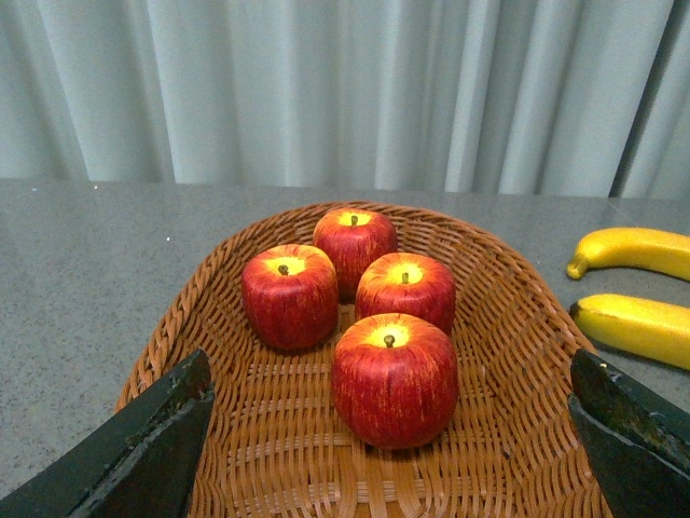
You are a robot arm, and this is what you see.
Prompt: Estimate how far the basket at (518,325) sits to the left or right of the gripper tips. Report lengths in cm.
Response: Right by 10.6cm.

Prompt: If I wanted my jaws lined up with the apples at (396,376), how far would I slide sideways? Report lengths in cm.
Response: Right by 1.7cm.

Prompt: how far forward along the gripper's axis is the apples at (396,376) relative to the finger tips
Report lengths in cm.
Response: 7.9cm.

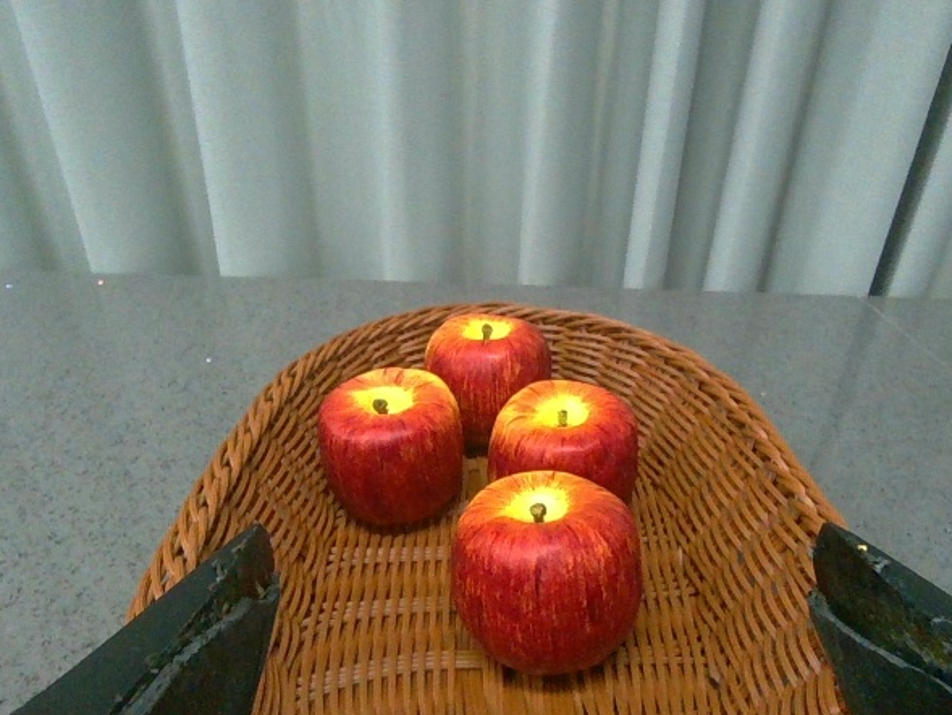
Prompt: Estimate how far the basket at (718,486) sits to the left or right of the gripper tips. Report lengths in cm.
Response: Right by 10.3cm.

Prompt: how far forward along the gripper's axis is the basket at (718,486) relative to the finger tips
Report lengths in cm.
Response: 15.6cm.

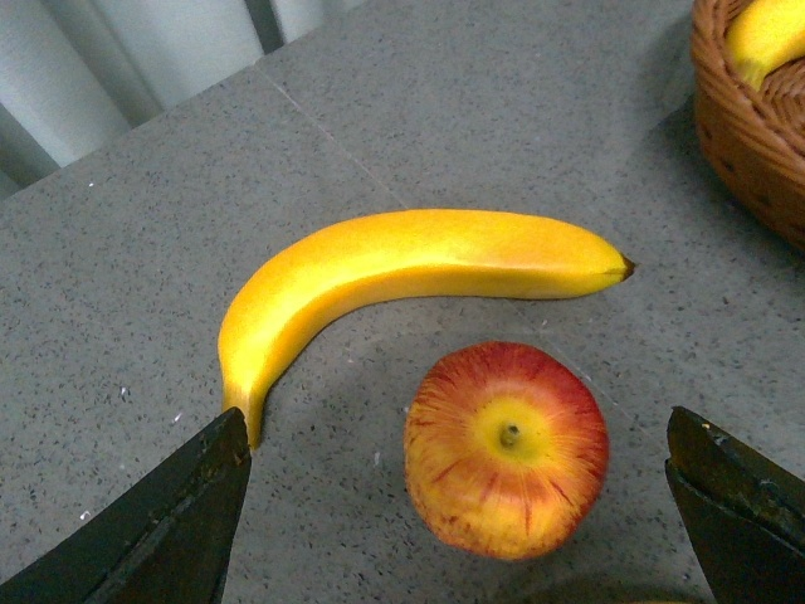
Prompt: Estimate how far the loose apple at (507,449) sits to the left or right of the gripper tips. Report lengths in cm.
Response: Right by 2.2cm.

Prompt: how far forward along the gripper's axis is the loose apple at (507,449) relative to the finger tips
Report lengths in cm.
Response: 3.0cm.

